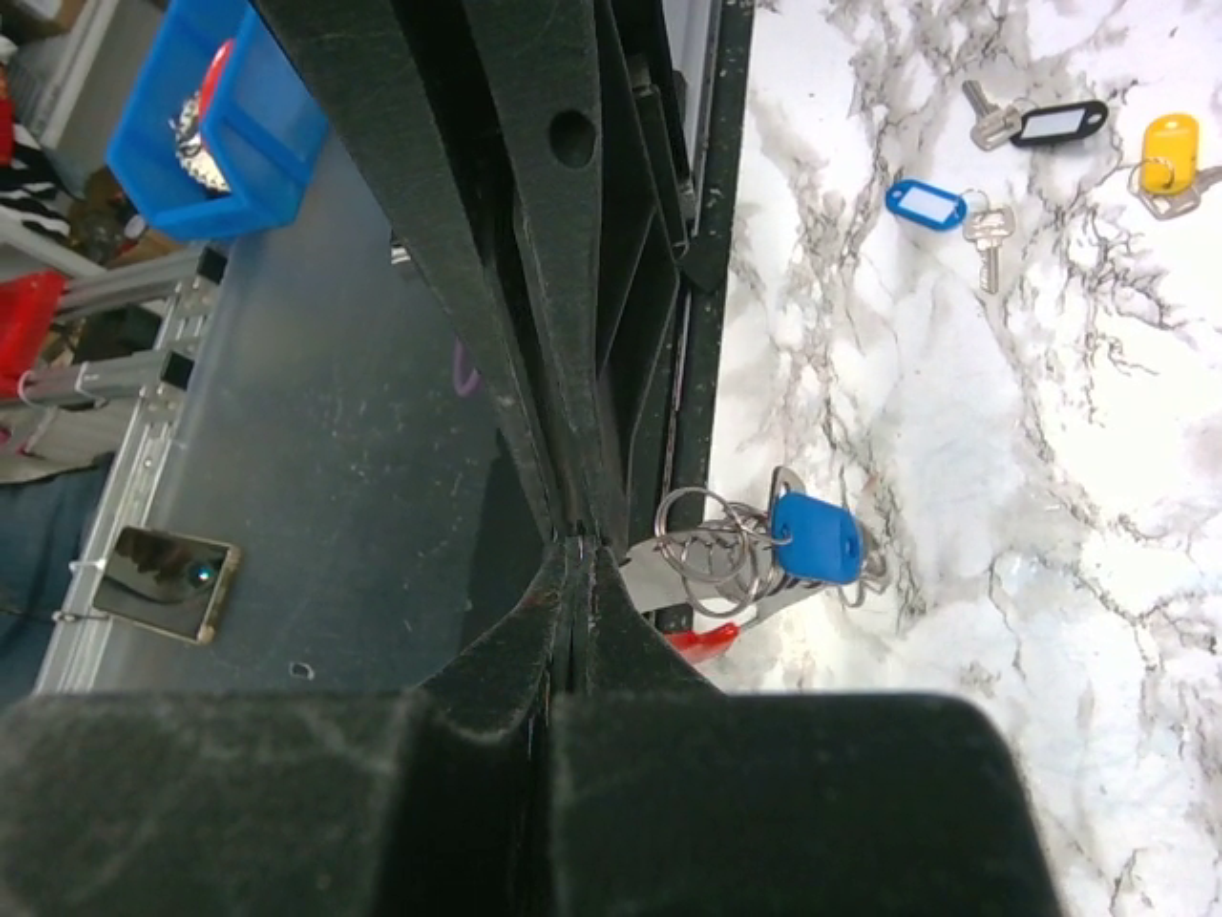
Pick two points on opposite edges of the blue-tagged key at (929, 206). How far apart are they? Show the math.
True span ≈ 4.5 cm
Edges: (889, 192), (963, 218)
Span in the image = sqrt((963 - 889)^2 + (218 - 192)^2) = 78 px
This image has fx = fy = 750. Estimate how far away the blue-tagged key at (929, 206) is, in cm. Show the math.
Depth = focal length * true span / span in the image = 750 * 4.5 / 78 = 43.3 cm
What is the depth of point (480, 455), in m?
0.512
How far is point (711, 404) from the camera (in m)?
0.450
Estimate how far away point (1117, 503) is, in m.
0.334
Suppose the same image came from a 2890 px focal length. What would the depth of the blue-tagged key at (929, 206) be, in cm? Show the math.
Depth = focal length * true span / span in the image = 2890 * 4.5 / 78 = 166.7 cm
